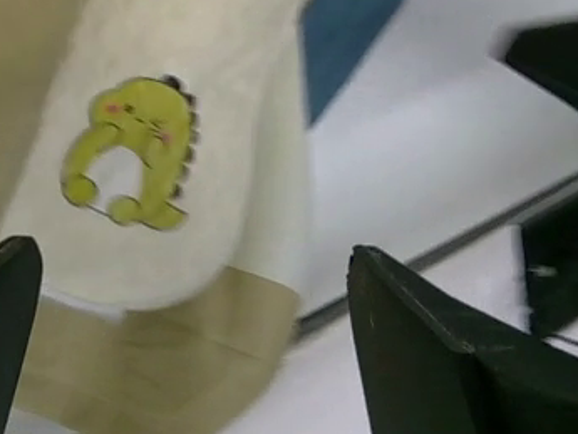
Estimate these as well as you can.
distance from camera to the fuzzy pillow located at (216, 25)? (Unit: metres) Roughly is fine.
The depth is 0.25 metres.
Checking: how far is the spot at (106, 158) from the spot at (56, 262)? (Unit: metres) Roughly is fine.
The distance is about 0.05 metres.
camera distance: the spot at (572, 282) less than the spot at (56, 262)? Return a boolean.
false
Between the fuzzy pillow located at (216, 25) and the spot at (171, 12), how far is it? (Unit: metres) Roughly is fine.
Approximately 0.02 metres.
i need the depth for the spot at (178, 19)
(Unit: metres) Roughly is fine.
It's 0.24 metres away.
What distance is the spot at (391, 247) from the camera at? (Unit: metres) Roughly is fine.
About 0.47 metres.
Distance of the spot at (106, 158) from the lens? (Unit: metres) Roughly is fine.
Estimated at 0.24 metres.
